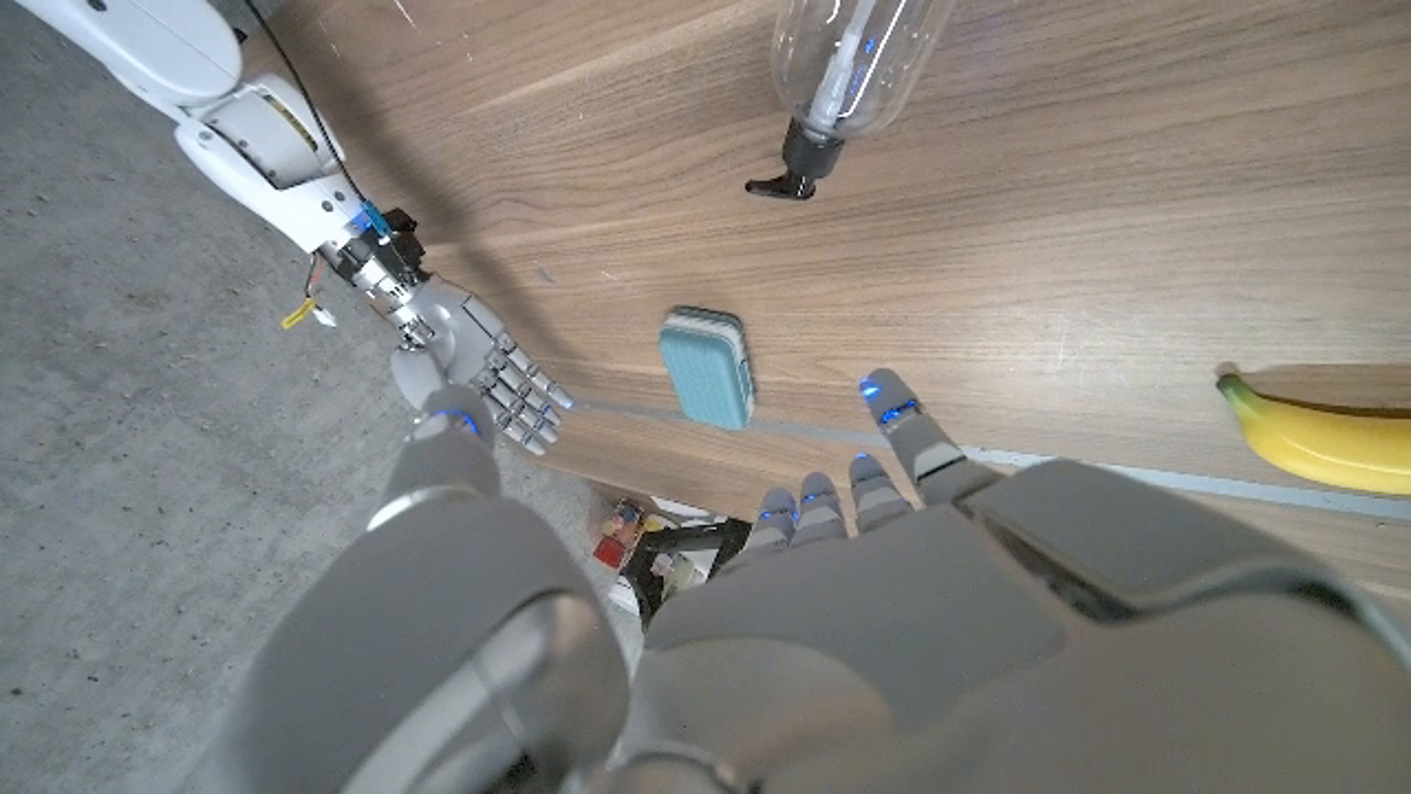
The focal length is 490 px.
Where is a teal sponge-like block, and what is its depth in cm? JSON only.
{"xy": [702, 334], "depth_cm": 43.8}
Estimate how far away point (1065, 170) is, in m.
0.255
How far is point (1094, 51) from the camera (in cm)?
21.7
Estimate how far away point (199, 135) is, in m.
0.379
